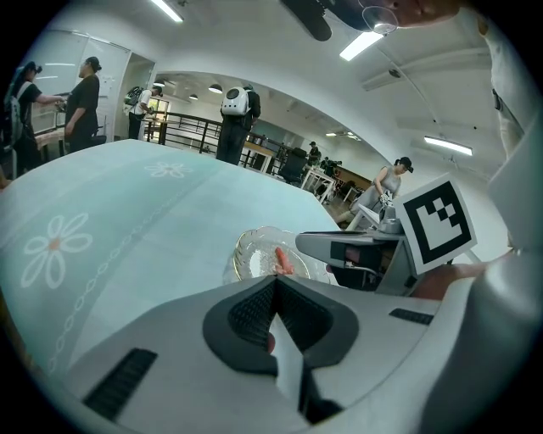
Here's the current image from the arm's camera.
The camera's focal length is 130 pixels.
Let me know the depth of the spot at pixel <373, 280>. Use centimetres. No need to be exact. Roughly 10 centimetres.
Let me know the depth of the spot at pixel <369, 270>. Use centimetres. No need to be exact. Roughly 11 centimetres.
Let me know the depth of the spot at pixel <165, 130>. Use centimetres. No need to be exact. Roughly 199 centimetres.
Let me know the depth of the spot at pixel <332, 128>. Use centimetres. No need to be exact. Roughly 439 centimetres.
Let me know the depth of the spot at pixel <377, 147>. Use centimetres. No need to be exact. Roughly 260 centimetres.
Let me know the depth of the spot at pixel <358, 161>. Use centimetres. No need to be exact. Roughly 410 centimetres.
